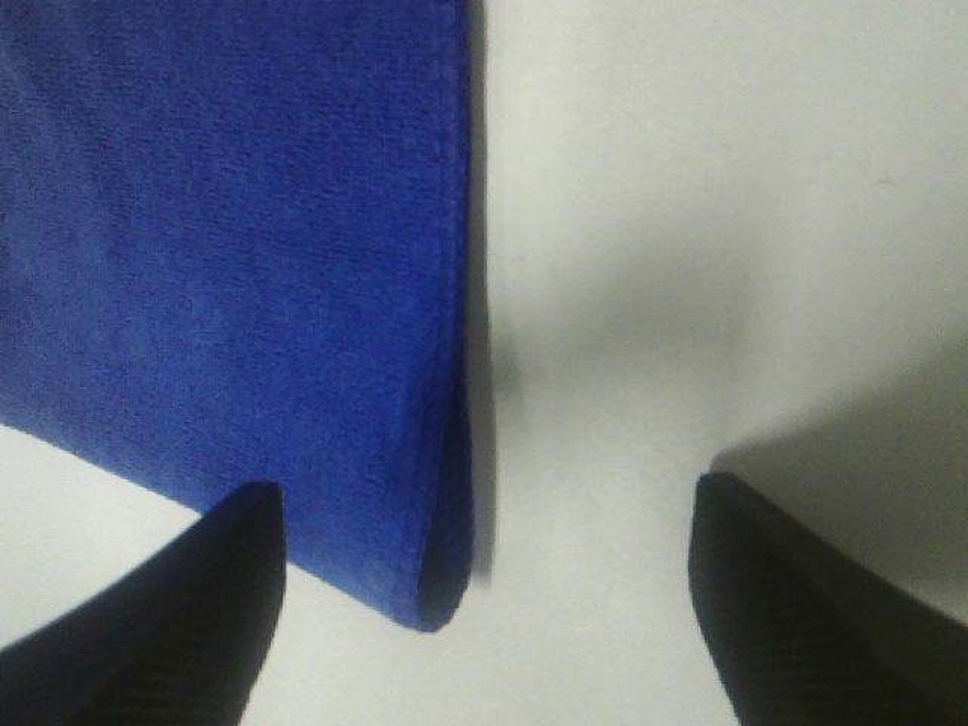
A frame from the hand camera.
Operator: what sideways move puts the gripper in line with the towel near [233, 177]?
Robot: Left 4.8 centimetres
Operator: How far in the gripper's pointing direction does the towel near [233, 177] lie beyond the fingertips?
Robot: About 4.9 centimetres
